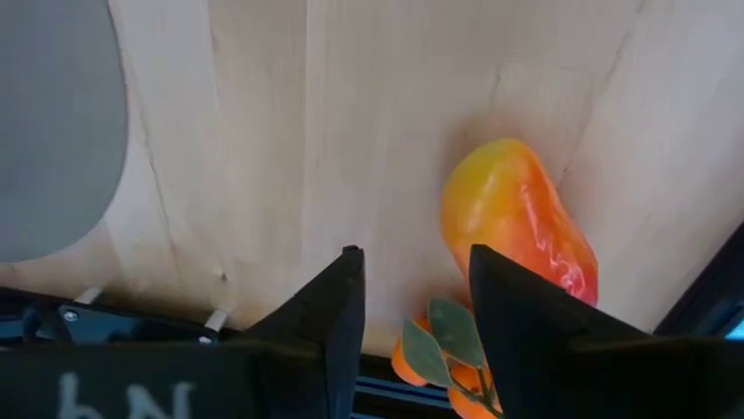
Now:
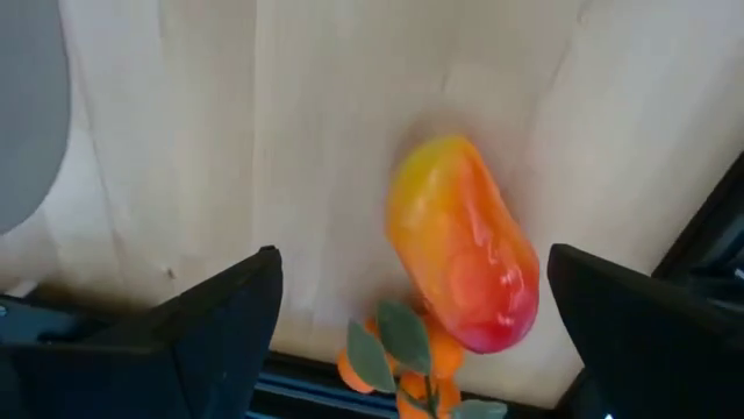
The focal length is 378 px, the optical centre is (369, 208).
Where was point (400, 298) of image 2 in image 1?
[450, 295]
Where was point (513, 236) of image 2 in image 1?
[572, 236]
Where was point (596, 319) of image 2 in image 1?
on the gripper
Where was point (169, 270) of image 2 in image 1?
[223, 273]
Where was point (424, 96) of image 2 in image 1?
[477, 97]
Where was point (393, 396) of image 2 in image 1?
[445, 388]
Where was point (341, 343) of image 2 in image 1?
[394, 339]
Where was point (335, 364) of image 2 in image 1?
[388, 359]
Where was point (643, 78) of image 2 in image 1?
[708, 68]
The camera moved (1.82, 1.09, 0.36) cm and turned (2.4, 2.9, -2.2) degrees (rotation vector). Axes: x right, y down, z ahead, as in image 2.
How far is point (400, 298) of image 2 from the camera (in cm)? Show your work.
Same point in image 1: (450, 295)
Lens distortion: small
Without the rotation = (450, 295) rotated by (-2.4, -2.9, 2.2) degrees = (427, 314)
Disparity in x = 427 − 400 = 27 px
Pixels from centre = 427 − 369 = 58 px
Depth = (focal length × move right − pixels from centre × move ahead) ÷ disparity = (378 × 1.82 − 58 × 0.36) ÷ 27 = (687.96 − 20.88) ÷ 27 = 667.08 ÷ 27 = 24.7 cm
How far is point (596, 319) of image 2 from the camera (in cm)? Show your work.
Same point in image 1: it moves with the camera, so can't triangulate
Depth by eye ≈ 8.2 cm
